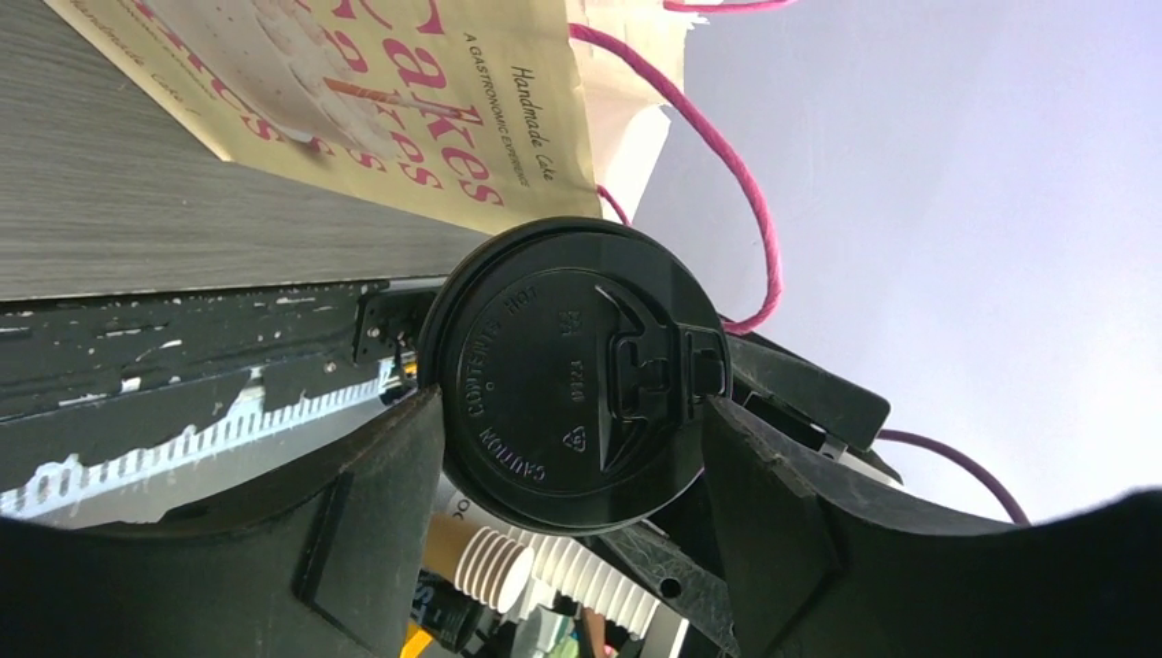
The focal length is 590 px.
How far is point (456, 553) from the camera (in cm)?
77.9
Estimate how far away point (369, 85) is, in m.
0.23
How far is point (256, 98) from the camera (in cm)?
28.6
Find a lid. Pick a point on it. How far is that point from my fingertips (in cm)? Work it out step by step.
Where the fingertips would meet: pixel (570, 404), depth: about 14.9 cm
Lid: pixel (574, 357), depth: about 14.7 cm
Ahead = object depth - fingertip depth = 14.7 - 14.9 = -0.2 cm
Right of the fingertips: about 0.1 cm
Down from the fingertips: about -1.2 cm
Distance = sqrt(ahead^2 + right^2 + down^2) = sqrt((-0.2)^2 + 0.1^2 + (-1.2)^2) = 1.2 cm
